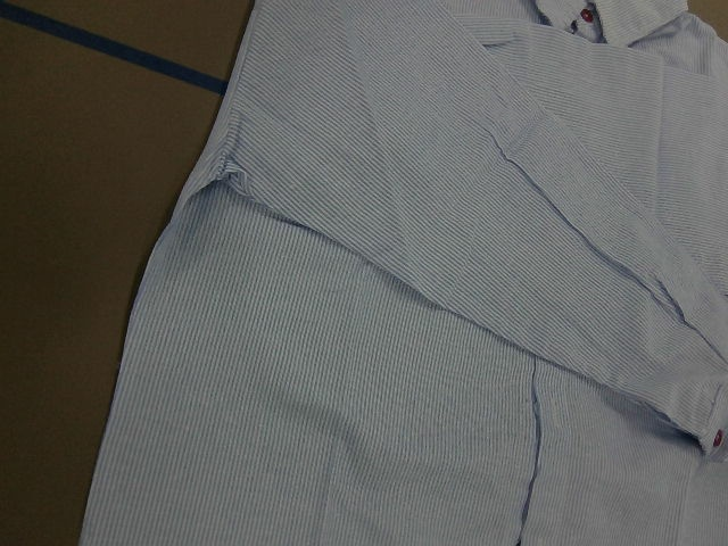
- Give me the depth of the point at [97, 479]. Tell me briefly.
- The distance between the lens and the point at [97, 479] is 28.2 centimetres.
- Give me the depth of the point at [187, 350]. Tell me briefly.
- The distance between the lens and the point at [187, 350] is 30.6 centimetres.
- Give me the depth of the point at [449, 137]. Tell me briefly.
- The distance between the lens and the point at [449, 137] is 37.8 centimetres.
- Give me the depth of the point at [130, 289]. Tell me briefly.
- The distance between the lens and the point at [130, 289] is 30.3 centimetres.
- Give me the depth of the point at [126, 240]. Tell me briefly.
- The distance between the lens and the point at [126, 240] is 30.7 centimetres.
